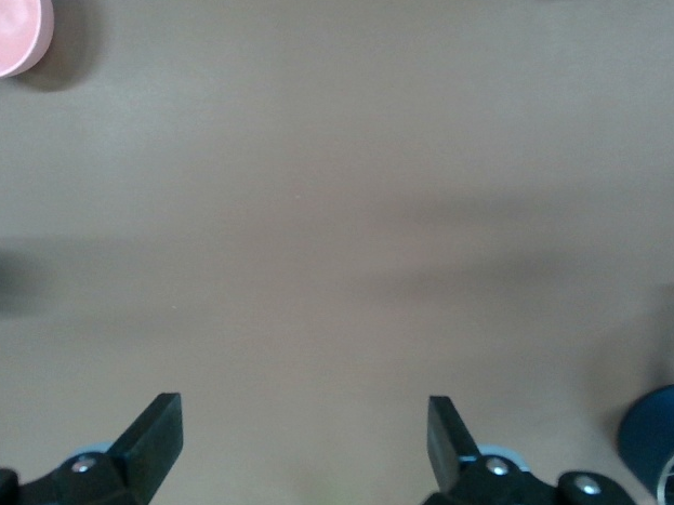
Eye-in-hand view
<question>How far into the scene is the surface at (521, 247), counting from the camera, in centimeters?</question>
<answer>approximately 50.0 cm</answer>
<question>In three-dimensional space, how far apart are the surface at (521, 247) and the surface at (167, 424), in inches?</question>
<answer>approximately 18.2 in</answer>
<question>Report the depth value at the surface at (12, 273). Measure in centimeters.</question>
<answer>approximately 49.1 cm</answer>
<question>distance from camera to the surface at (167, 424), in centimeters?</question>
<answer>approximately 13.6 cm</answer>
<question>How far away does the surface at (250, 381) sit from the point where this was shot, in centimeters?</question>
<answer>approximately 54.0 cm</answer>
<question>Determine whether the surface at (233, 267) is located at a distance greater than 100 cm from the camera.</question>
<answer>no</answer>
